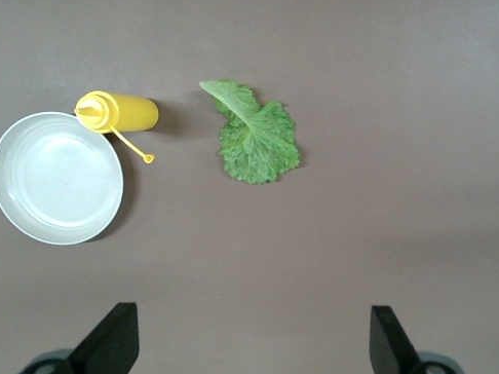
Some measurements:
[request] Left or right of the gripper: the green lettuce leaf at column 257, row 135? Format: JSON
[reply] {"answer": "left"}
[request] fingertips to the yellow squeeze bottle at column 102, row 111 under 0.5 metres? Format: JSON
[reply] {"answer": true}
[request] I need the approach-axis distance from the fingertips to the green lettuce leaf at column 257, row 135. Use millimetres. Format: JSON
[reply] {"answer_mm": 410}
